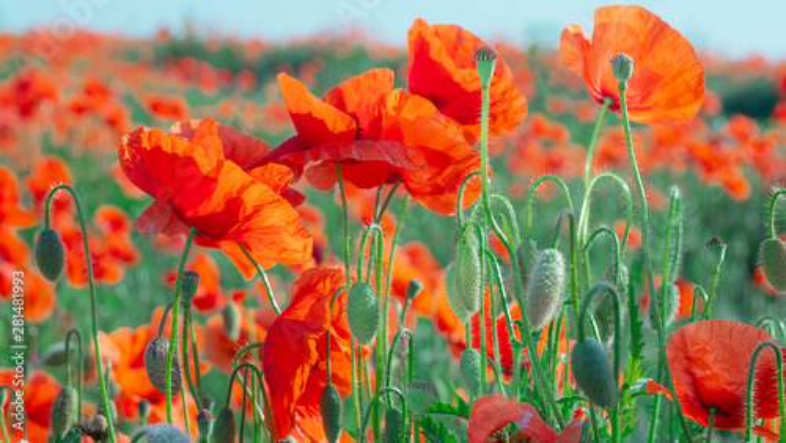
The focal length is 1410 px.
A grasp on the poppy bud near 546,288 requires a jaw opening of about 1 cm.
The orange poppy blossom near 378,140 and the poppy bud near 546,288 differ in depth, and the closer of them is the poppy bud.
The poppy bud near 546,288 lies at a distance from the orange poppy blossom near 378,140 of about 10 cm.
